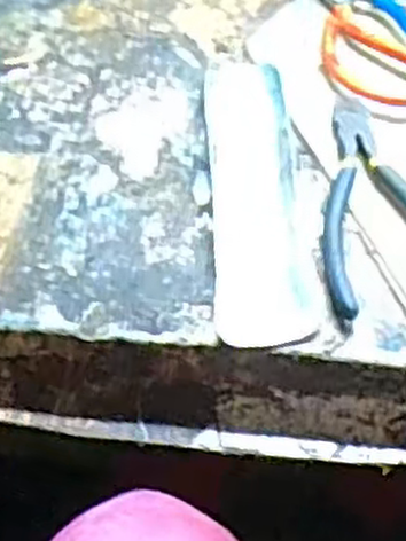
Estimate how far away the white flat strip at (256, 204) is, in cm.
50.1
